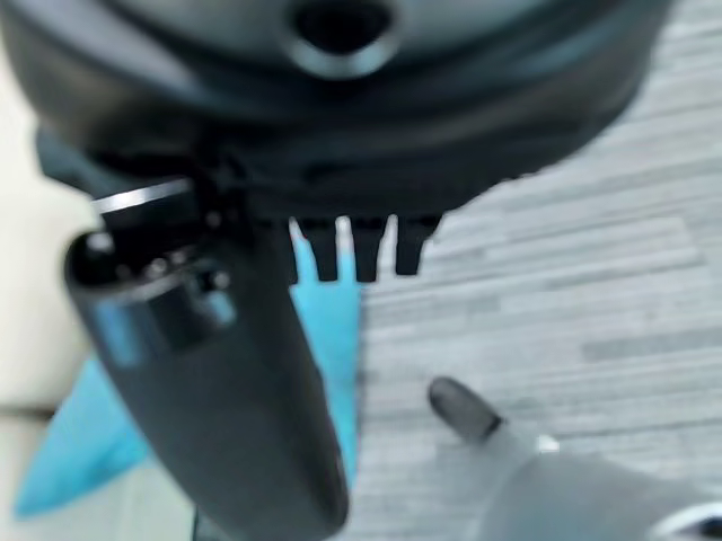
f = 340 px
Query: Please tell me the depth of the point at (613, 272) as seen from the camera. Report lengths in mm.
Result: about 568 mm
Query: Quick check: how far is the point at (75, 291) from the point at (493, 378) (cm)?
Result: about 57.9 cm
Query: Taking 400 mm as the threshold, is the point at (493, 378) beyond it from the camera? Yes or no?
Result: yes
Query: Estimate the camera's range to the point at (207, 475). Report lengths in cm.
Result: about 8.4 cm
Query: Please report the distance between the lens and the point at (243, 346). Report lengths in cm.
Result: about 7.1 cm
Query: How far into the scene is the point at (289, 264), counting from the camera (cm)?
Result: about 9.7 cm
